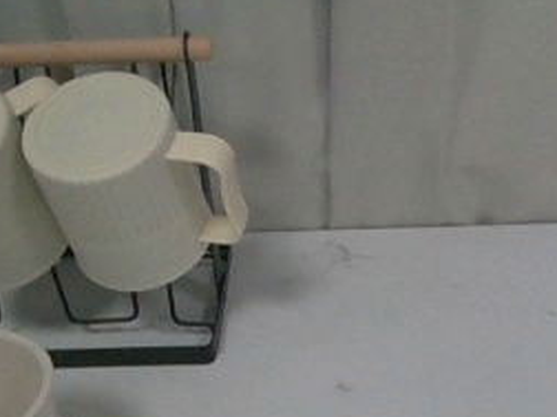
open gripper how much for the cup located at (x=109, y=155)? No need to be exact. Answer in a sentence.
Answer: The real width of the cup located at (x=109, y=155) is roughly 9 centimetres.
